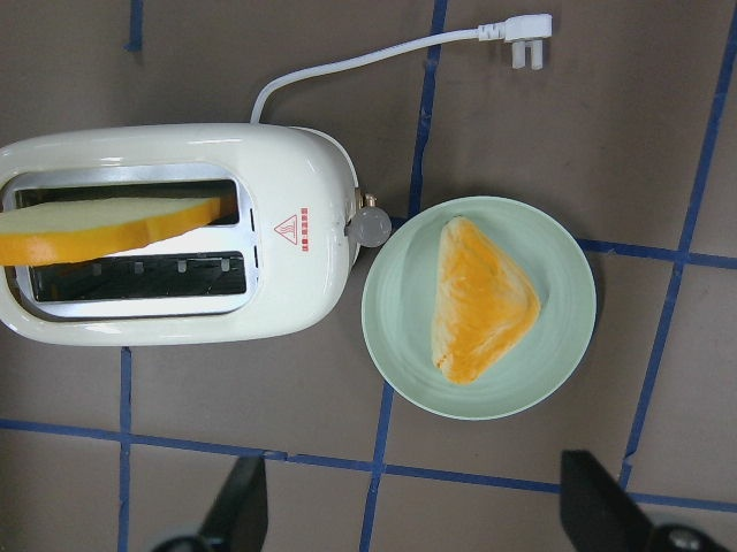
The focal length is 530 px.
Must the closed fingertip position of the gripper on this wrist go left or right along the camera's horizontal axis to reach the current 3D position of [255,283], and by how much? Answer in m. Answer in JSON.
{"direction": "left", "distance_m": 0.082}

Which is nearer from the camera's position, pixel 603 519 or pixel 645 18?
pixel 603 519

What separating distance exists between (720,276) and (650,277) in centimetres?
6.2

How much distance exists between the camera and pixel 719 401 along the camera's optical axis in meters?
0.49

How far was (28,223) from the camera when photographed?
256 mm

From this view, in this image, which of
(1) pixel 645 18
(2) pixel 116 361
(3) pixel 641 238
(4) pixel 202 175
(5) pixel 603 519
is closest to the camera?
(5) pixel 603 519

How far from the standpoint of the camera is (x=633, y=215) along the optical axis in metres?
0.45

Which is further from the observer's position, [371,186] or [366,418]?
[366,418]

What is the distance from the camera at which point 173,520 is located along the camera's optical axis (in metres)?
0.53

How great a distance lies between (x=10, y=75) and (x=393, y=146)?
1.056ft

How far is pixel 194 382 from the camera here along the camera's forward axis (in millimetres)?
496

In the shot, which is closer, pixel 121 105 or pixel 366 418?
pixel 121 105

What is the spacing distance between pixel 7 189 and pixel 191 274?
4.39 inches

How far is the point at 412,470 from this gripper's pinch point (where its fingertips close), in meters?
0.38

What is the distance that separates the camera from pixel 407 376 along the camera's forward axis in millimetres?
477

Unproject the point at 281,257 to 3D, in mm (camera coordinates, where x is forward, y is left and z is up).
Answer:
(307, 54, 9)

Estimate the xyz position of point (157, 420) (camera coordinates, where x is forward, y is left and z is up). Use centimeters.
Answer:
(50.6, 20.7, -14.1)

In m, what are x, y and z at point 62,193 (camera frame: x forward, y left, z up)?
(0.307, 0.181, 0.046)

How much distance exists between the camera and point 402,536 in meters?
0.53

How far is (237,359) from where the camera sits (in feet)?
1.61

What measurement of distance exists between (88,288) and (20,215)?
0.07 metres

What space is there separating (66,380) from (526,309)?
1.394ft

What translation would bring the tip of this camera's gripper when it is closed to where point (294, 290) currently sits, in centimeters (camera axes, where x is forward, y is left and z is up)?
(15.3, 5.8, 5.0)

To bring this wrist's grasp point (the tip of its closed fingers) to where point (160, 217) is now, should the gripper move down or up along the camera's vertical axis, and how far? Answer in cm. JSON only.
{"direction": "up", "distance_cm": 8.8}

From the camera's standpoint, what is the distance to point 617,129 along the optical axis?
1.439 ft

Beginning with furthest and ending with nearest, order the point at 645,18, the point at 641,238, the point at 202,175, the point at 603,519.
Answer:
1. the point at 641,238
2. the point at 645,18
3. the point at 202,175
4. the point at 603,519

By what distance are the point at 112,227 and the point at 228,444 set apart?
32.5 centimetres
